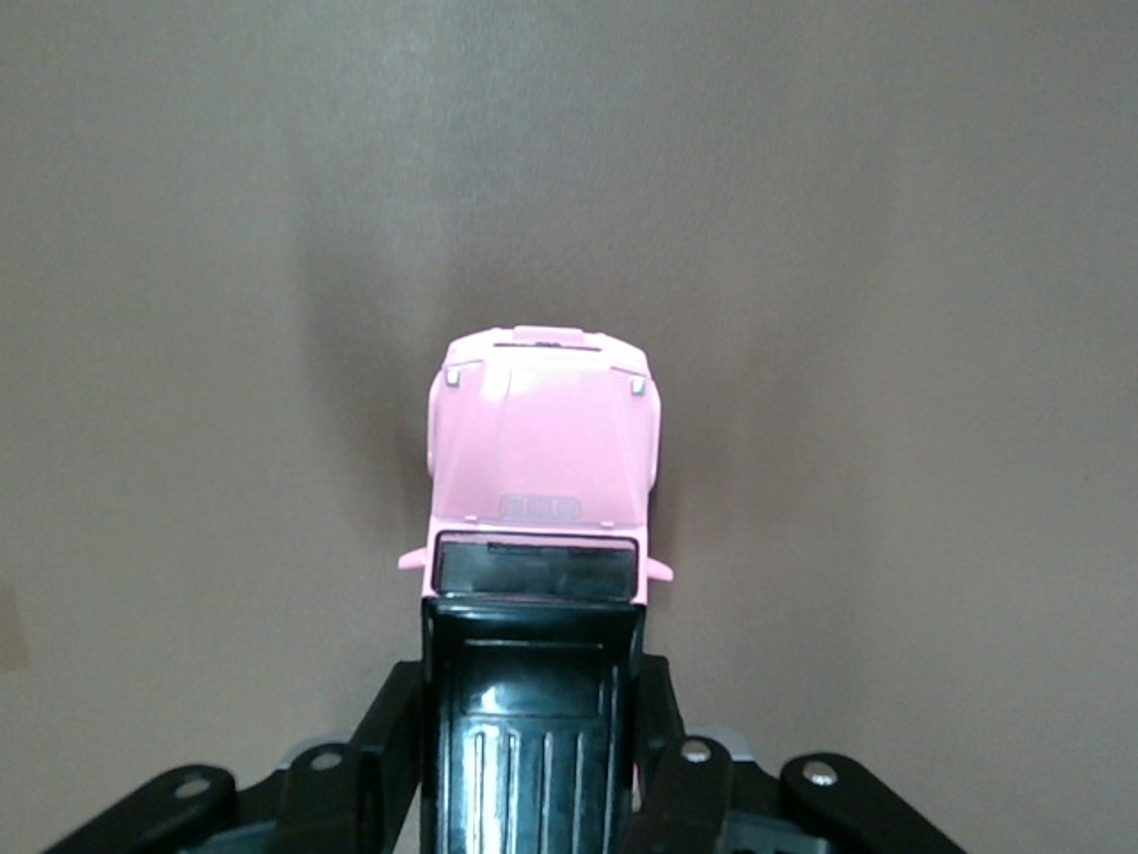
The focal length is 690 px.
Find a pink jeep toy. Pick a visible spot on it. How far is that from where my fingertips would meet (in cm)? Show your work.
Where the fingertips would meet: at (531, 695), depth ≈ 16.4 cm
Pink jeep toy: at (543, 418), depth ≈ 13.7 cm
Forward = object depth − fingertip depth = 13.7 − 16.4 = -2.7 cm
Right of the fingertips ≈ 0.4 cm
Down from the fingertips ≈ -6.5 cm
Distance = √(forward² + right² + down²) = √((-2.7)² + 0.4² + (-6.5)²) = 7.0 cm
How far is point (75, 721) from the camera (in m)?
0.177
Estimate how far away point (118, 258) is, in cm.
16.1
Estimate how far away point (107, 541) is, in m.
0.171
